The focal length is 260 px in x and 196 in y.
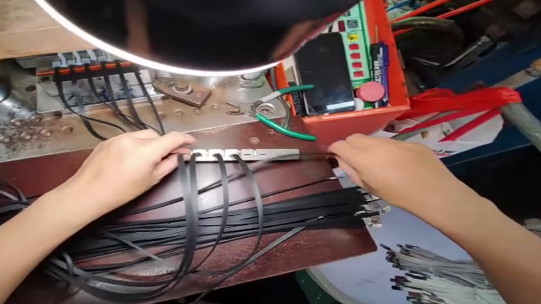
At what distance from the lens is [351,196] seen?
1.093ft

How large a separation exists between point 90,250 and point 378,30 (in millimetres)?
571

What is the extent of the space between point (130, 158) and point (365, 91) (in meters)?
0.38

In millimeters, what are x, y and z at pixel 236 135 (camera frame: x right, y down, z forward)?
(-46, -28, 340)

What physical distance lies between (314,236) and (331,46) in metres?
0.36

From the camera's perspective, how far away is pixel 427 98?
516 millimetres

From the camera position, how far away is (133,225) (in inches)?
10.22

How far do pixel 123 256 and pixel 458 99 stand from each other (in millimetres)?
549

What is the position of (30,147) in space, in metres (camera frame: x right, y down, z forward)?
(-0.295, -0.007, 0.269)

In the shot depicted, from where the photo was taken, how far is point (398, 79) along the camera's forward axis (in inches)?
18.49

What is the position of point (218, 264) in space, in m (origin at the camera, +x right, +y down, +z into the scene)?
(-0.054, 0.154, 0.266)

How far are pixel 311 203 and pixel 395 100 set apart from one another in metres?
0.30

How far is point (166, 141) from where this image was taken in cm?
22.0

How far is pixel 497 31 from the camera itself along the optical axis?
0.65 meters

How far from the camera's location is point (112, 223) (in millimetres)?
253

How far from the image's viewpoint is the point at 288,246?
0.29 meters

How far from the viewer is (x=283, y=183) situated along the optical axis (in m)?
0.33

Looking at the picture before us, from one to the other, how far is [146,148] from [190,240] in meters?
0.10
